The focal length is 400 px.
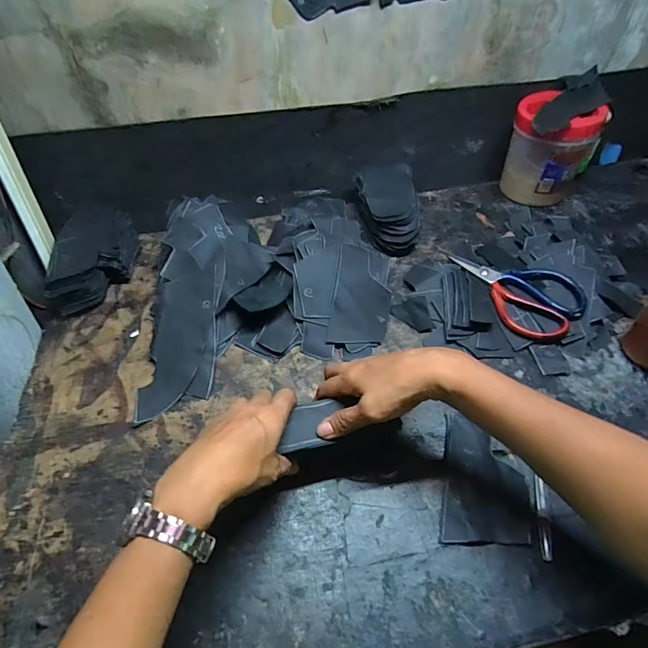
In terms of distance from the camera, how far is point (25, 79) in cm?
54.7

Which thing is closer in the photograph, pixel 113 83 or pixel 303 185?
pixel 113 83

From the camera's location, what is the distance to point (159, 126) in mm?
618

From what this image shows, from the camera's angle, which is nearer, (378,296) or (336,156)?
(378,296)

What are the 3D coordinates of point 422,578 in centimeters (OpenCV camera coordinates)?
(8.4, 21.7, 34.6)

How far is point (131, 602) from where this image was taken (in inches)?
9.09

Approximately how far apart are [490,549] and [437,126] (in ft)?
2.01

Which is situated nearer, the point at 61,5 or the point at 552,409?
the point at 552,409

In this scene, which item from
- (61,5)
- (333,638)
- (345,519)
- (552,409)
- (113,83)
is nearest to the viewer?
(552,409)

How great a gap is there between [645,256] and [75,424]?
2.607ft

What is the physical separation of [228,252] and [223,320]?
0.09 m

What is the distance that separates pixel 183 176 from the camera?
66.7cm

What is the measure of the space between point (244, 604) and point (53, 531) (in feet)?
0.64

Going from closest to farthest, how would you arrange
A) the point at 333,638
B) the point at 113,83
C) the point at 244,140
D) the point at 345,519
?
the point at 333,638
the point at 345,519
the point at 113,83
the point at 244,140

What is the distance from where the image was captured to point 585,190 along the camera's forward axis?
2.320ft

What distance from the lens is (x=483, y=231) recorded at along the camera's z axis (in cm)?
64.5

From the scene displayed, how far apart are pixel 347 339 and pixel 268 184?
36.0 cm

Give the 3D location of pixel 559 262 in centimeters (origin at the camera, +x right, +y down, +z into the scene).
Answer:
(31.3, -8.1, 53.8)

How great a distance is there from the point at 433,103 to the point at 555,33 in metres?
0.20

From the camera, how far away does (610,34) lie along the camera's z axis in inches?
24.23

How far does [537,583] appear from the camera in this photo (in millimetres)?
342

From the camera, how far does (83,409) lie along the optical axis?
1.519 ft

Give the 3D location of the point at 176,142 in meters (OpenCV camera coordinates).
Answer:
(-0.231, -0.284, 0.634)
